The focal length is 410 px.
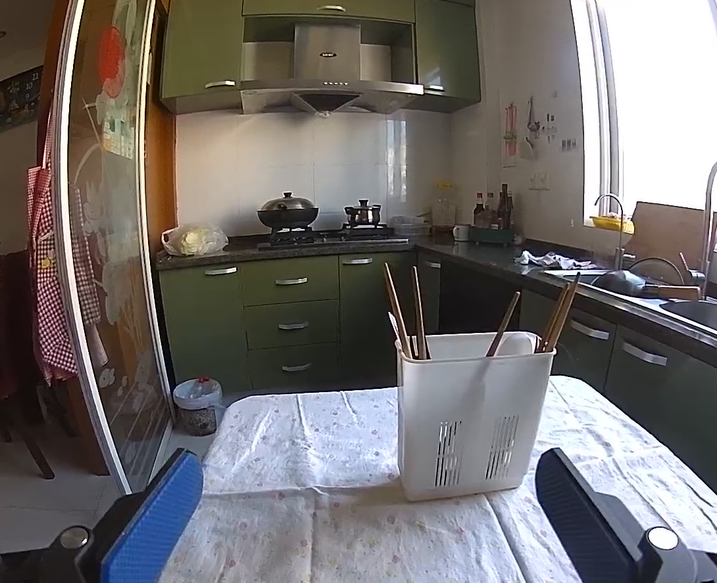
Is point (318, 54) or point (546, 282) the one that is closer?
point (546, 282)

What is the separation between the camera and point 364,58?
91.47 inches

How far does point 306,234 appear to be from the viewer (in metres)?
2.169

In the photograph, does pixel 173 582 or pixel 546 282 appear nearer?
pixel 173 582

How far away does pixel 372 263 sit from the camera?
2034 millimetres

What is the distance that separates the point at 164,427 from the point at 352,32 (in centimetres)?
231.5

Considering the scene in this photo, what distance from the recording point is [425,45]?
2.023 metres

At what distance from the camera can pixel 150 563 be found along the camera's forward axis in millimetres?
68

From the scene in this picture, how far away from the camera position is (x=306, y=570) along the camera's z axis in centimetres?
28.4

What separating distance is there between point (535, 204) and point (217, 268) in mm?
1610

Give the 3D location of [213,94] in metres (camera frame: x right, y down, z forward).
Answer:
(-0.760, -1.060, 1.872)

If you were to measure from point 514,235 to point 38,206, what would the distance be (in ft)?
7.118

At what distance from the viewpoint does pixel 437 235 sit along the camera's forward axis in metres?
2.484

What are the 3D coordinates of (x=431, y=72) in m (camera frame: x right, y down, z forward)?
(0.407, -1.273, 2.071)

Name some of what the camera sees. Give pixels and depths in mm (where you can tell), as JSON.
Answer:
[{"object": "white slotted utensil holder", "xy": [473, 414], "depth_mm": 347}, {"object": "sliding glass door", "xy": [111, 278]}]

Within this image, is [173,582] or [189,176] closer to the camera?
[173,582]

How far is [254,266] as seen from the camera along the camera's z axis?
1896 millimetres

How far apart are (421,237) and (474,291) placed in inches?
34.83
